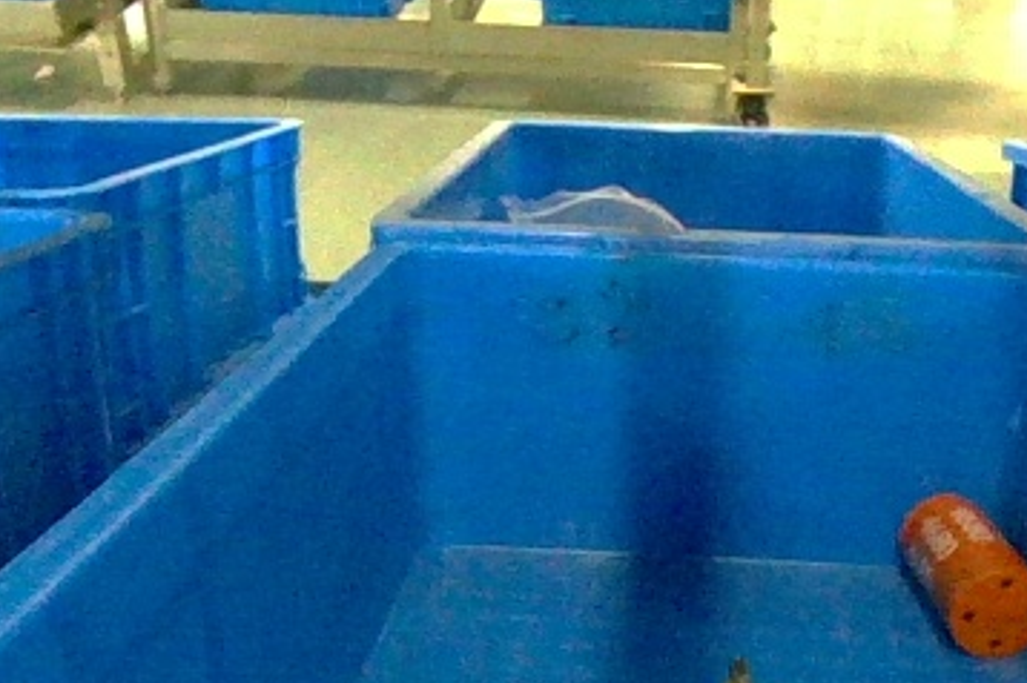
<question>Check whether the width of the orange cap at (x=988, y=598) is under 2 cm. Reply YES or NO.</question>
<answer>NO</answer>
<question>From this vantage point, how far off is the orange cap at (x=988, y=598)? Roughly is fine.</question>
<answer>approx. 19 in</answer>
